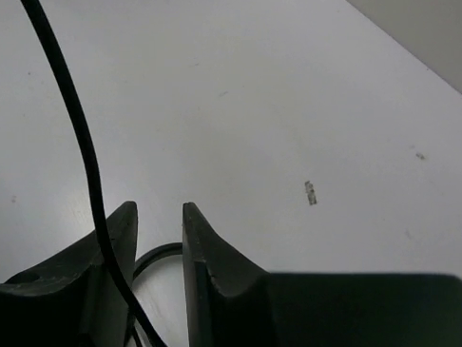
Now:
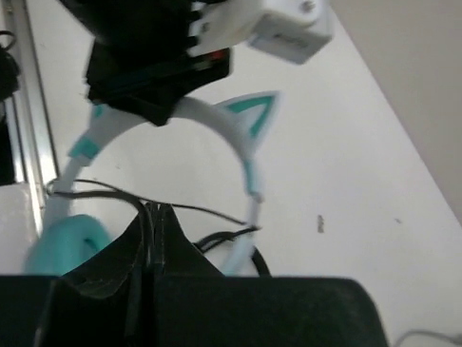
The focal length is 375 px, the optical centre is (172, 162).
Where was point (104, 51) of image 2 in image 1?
moved
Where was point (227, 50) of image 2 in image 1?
moved
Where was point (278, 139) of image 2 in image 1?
[226, 101]
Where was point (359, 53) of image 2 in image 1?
out of view
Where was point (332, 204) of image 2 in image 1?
[320, 161]
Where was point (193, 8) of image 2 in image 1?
out of view
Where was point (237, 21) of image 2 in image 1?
out of view
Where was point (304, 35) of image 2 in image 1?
moved
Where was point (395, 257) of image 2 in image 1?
[430, 204]
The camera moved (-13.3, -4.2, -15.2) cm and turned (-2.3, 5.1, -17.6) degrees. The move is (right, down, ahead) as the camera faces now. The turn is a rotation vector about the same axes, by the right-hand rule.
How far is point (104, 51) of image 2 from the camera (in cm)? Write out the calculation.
In image 1: it moved, so can't triangulate
Estimated depth: about 24.8 cm
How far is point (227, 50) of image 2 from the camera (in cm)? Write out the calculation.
In image 1: it moved, so can't triangulate
Estimated depth: about 22.3 cm
